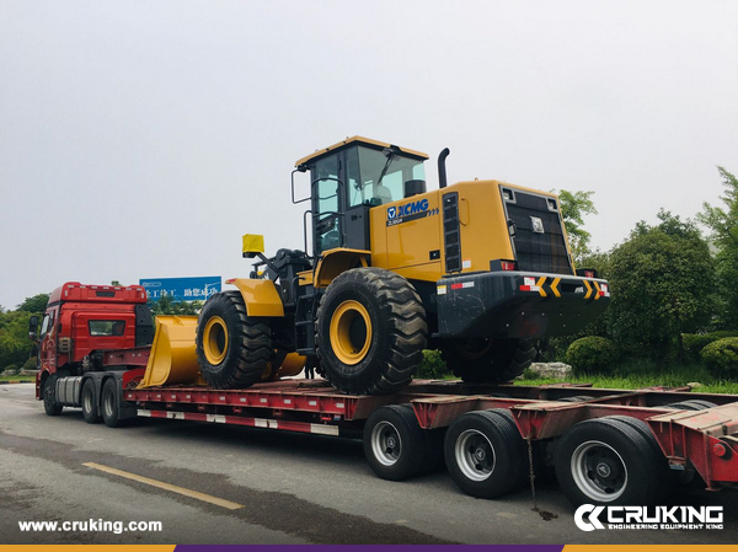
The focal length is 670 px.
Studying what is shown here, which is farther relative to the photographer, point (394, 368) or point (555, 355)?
point (555, 355)

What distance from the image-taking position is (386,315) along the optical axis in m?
7.58

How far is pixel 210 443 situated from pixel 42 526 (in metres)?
4.77

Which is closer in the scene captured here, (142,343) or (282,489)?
(282,489)

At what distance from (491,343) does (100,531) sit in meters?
5.80

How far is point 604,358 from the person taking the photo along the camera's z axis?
16.7 meters

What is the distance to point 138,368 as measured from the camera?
43.3ft

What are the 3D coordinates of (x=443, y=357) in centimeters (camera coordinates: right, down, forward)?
(110, 120, 988)

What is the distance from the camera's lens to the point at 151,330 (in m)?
16.4

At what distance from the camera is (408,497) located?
645 cm

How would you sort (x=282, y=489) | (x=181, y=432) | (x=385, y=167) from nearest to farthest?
(x=282, y=489) < (x=385, y=167) < (x=181, y=432)

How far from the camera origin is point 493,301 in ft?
23.3

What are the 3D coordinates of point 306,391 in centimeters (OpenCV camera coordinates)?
(-86, 159, 923)

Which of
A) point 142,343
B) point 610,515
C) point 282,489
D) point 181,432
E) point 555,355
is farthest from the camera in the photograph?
point 555,355

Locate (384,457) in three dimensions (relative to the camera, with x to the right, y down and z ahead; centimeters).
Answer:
(17, 200, 736)

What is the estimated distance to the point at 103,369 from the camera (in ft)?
48.7

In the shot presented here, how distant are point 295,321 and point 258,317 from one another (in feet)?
2.03

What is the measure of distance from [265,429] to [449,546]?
25.6ft

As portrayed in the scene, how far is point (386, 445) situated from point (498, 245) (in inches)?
101

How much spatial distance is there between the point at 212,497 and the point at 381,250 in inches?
151

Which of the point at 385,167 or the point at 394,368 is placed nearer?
the point at 394,368

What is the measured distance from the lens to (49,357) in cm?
1580

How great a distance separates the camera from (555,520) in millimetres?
5520
